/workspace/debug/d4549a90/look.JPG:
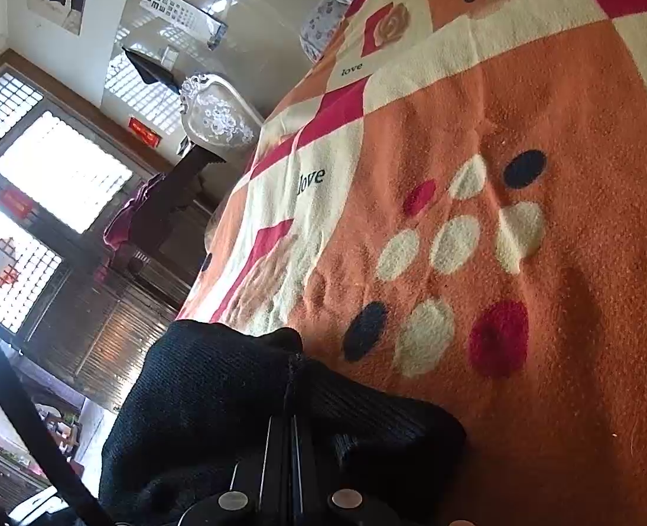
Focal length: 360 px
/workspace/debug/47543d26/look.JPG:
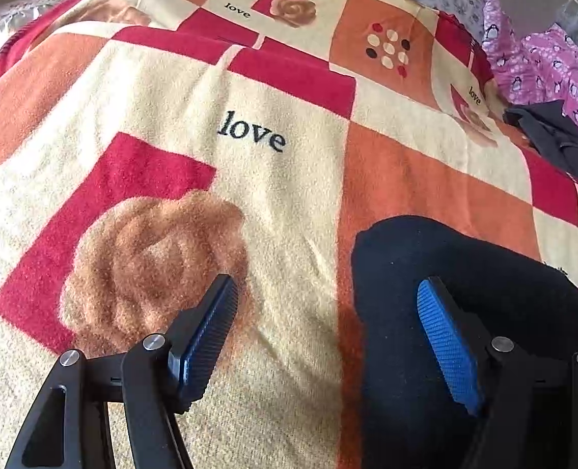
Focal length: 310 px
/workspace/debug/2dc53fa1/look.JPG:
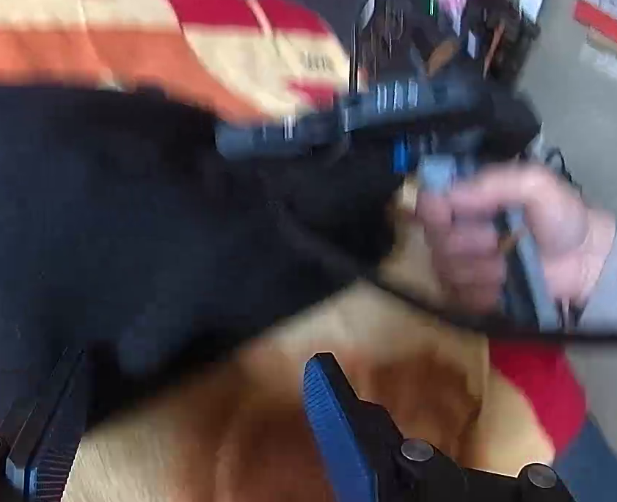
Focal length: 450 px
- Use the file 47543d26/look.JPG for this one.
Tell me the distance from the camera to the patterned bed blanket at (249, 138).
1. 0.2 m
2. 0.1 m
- 1. 0.2 m
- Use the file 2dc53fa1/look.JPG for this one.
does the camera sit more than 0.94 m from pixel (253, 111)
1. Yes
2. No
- 2. No
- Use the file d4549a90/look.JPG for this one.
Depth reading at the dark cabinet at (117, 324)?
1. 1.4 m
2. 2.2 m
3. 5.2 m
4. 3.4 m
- 2. 2.2 m
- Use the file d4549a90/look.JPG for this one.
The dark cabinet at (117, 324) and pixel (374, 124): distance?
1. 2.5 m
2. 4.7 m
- 1. 2.5 m
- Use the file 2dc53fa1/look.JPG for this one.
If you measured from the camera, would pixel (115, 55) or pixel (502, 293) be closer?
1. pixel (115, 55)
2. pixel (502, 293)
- 2. pixel (502, 293)
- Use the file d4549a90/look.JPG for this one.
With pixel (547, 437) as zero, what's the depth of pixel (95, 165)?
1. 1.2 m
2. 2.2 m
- 2. 2.2 m
